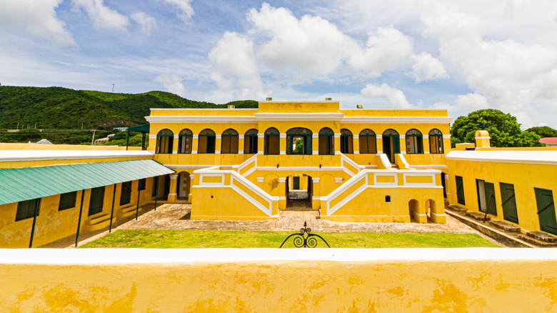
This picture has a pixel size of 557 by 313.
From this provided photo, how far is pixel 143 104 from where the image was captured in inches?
3044

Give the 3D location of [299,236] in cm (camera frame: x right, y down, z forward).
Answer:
(109, 413, 1097)

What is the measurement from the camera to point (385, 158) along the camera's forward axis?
60.6 ft

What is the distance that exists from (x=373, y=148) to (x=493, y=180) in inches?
343

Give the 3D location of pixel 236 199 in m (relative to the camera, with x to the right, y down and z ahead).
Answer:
(-2.91, 2.95, 14.45)

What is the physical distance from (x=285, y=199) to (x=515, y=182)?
46.1 feet

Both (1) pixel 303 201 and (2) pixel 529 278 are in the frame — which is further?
(1) pixel 303 201

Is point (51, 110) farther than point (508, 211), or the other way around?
point (51, 110)

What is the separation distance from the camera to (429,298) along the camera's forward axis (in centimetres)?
246

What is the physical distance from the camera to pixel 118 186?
15391 millimetres

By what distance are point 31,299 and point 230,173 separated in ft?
40.2

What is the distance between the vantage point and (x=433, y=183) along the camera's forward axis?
1397 centimetres

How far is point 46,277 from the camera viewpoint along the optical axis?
227 centimetres

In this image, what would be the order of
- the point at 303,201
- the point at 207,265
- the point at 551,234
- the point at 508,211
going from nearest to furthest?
the point at 207,265
the point at 551,234
the point at 508,211
the point at 303,201

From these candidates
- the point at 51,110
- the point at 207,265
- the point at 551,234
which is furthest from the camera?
the point at 51,110

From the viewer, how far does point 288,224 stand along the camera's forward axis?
13.3m

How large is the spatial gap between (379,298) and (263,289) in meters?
1.36

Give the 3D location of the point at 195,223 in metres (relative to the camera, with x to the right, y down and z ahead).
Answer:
(-5.41, 4.34, 13.74)

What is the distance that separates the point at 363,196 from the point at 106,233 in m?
15.8

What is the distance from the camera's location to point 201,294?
237 cm

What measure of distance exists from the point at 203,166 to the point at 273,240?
11530mm

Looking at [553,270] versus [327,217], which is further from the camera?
[327,217]

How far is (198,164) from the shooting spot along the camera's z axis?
19.6 meters
